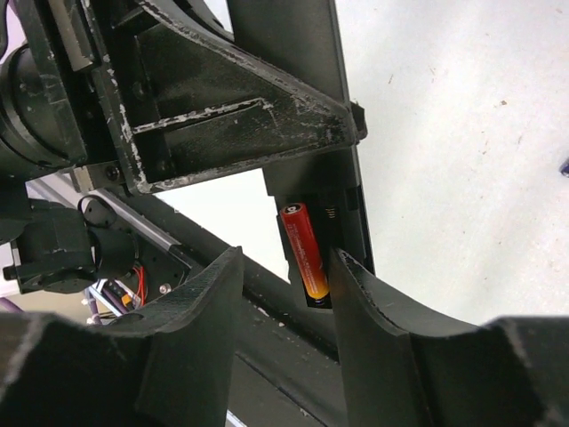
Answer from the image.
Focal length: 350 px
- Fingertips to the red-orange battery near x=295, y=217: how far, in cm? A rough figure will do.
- approximately 2 cm
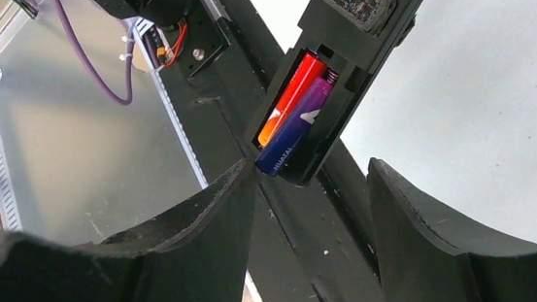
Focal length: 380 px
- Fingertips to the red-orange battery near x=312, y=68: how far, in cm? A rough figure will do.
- approximately 4 cm
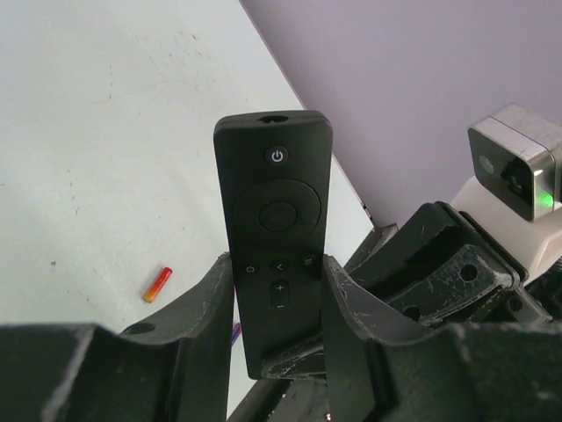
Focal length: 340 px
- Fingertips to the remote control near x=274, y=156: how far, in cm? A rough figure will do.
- approximately 5 cm
